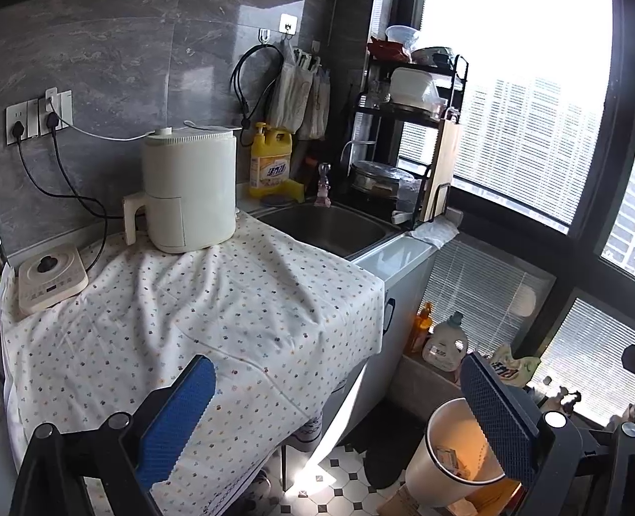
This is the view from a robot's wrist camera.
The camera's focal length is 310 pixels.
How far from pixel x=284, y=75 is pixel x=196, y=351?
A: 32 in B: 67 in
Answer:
A
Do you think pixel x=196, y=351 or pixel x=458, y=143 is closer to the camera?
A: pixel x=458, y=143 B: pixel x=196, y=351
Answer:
B
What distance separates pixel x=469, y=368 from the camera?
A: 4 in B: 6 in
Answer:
A
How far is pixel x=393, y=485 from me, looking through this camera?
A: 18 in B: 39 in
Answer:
B
